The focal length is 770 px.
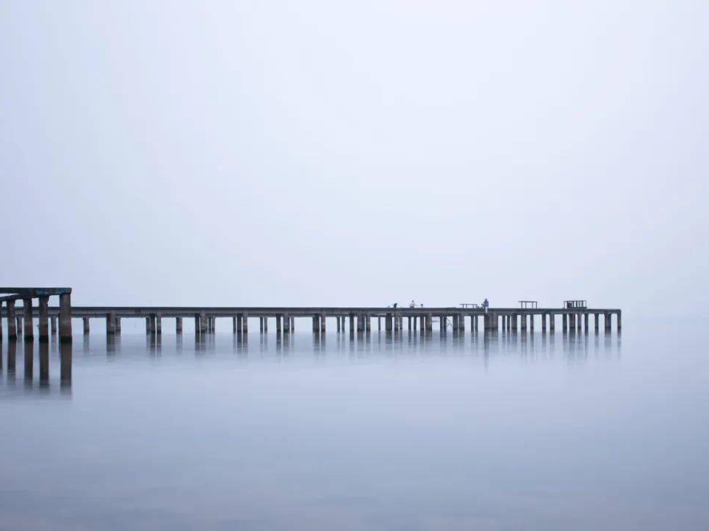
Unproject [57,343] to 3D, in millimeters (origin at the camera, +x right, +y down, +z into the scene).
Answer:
(-20536, 5383, 53258)

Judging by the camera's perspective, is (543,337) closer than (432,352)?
No

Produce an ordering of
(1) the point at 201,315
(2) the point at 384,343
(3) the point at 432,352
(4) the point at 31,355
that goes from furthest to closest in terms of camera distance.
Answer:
1. (1) the point at 201,315
2. (2) the point at 384,343
3. (3) the point at 432,352
4. (4) the point at 31,355

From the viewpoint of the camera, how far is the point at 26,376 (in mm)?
26850

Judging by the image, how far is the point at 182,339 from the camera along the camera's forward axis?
209 feet

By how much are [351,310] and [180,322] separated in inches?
614

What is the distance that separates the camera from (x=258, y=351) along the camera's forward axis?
152ft

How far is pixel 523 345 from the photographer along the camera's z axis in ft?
176

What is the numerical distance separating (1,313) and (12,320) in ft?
16.7

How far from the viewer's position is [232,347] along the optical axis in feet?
164

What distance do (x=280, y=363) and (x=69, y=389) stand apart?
45.1 ft

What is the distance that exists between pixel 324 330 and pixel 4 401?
174 feet

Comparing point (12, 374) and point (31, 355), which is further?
point (31, 355)

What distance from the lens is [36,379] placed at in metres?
26.0

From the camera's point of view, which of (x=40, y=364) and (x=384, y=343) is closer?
(x=40, y=364)

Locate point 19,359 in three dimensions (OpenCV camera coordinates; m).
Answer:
(-15.01, 4.22, 34.56)

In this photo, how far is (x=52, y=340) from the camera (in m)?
59.6

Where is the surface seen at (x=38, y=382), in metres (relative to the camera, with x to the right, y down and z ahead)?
(-10.28, 3.80, 25.05)

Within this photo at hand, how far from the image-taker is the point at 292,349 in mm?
49039

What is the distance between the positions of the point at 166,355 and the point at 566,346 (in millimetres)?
27511

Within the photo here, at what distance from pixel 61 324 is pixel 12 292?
346 cm

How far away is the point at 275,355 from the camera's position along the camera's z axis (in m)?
42.9

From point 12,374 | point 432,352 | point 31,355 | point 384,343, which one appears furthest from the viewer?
point 384,343
